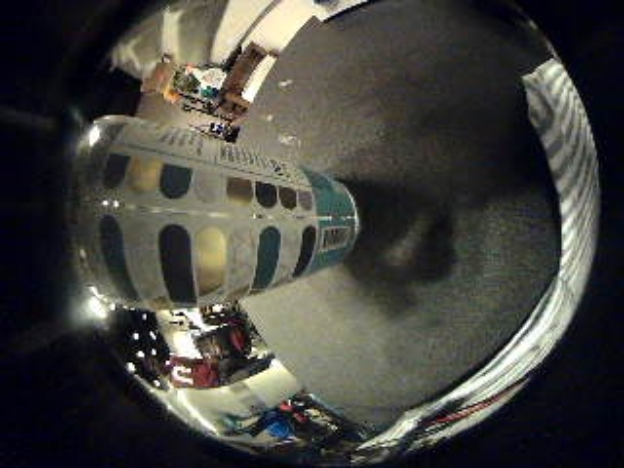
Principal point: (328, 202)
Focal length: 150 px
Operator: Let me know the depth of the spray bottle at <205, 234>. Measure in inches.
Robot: 1.0
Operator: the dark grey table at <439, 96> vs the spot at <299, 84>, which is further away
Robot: spot at <299, 84>
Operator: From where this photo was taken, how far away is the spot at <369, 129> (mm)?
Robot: 99
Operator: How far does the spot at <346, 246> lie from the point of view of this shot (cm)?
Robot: 8.7
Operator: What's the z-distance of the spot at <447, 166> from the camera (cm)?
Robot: 6.6
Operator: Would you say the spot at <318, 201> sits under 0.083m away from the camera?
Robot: Yes.
